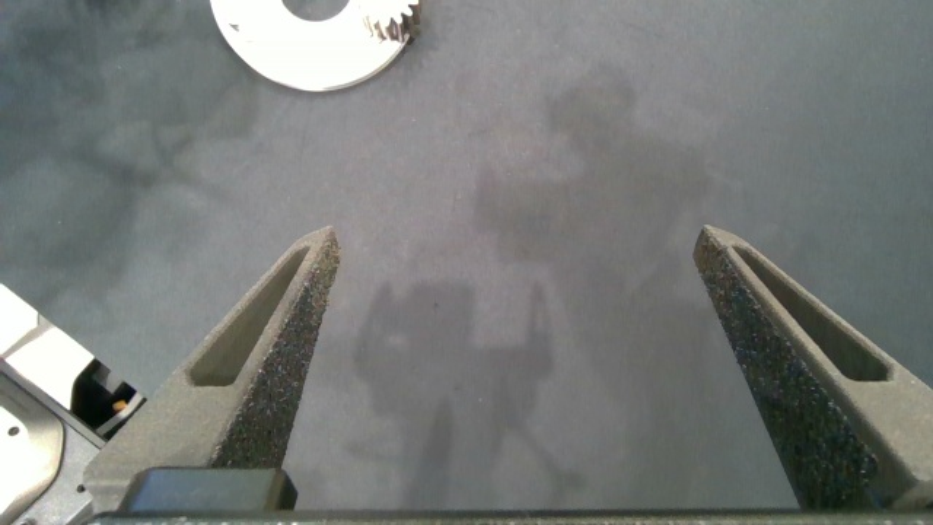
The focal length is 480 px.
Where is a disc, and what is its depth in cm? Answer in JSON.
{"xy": [314, 51], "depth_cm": 31.3}
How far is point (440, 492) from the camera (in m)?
0.316
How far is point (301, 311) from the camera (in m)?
0.099
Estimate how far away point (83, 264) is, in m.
0.308
